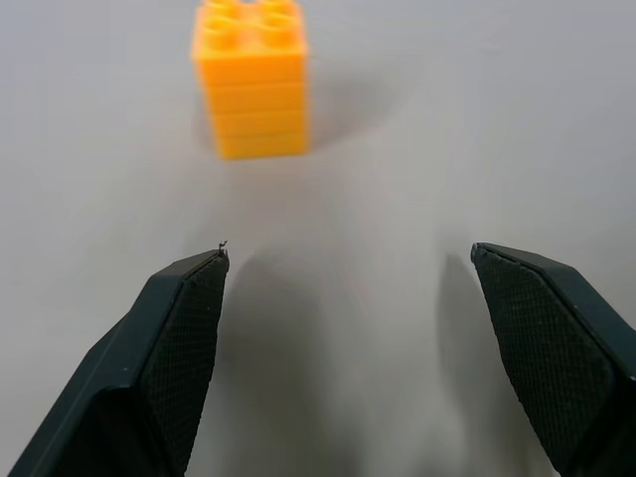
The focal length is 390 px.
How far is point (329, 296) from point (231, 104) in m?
0.06

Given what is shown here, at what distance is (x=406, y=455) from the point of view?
85 millimetres

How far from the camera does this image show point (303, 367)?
3.68 inches

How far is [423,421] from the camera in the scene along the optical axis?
0.09 m

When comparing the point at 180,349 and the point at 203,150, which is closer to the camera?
the point at 180,349

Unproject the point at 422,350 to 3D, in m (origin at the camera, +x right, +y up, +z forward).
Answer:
(0.026, -0.027, 0.097)

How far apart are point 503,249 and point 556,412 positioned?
3.6 centimetres

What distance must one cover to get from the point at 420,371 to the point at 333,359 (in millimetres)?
21

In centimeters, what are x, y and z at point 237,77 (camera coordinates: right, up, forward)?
(-2.2, 4.4, 10.5)

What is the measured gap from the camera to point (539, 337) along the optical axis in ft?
0.23

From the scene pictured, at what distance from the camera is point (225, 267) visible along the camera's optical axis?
0.315 ft

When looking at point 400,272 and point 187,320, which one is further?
point 400,272

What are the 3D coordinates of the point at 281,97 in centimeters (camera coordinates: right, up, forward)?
(-1.0, 4.0, 11.1)

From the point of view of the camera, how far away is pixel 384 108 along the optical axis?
139mm

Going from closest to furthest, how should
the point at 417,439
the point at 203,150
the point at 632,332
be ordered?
the point at 632,332 < the point at 417,439 < the point at 203,150

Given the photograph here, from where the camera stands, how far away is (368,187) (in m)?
0.12

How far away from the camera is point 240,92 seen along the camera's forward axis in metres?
0.11

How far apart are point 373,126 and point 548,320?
0.09 meters

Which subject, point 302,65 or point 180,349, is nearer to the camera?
point 180,349

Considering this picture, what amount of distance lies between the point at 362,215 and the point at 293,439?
0.208 feet

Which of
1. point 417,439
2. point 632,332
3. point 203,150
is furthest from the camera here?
point 203,150

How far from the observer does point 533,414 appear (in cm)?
7.3
